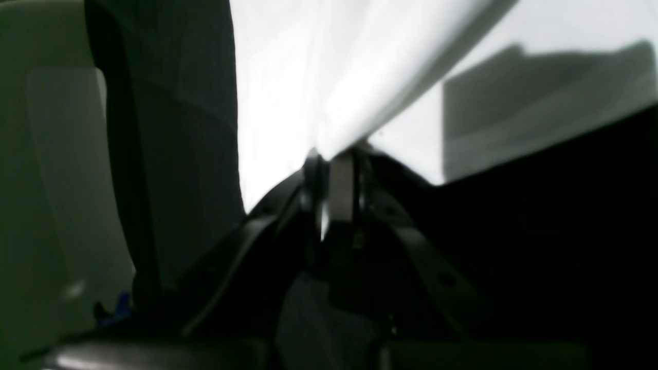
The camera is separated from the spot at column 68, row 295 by 22 inches.
